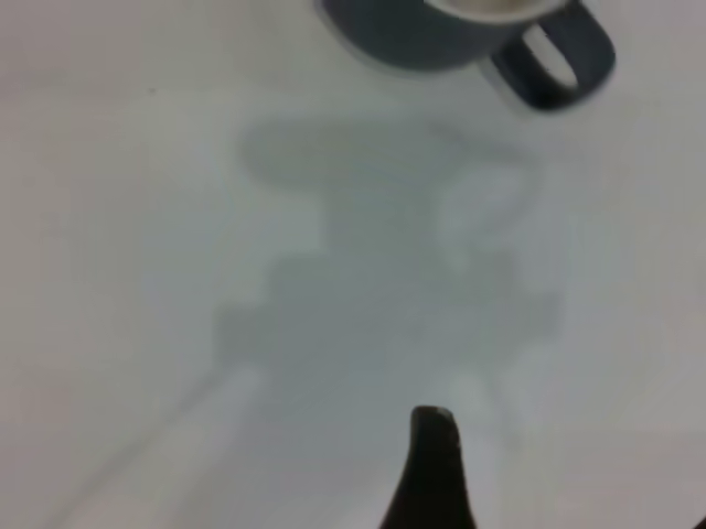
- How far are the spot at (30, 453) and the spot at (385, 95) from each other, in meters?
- Approx. 0.217 meters
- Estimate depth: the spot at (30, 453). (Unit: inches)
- Approx. 11.4 inches
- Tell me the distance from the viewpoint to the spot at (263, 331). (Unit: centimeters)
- Approx. 30.0 centimeters
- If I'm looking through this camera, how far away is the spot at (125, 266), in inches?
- Approx. 11.2 inches
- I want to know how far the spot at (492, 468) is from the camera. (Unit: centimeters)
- Approx. 33.4 centimeters
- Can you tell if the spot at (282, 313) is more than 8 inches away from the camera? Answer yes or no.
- Yes
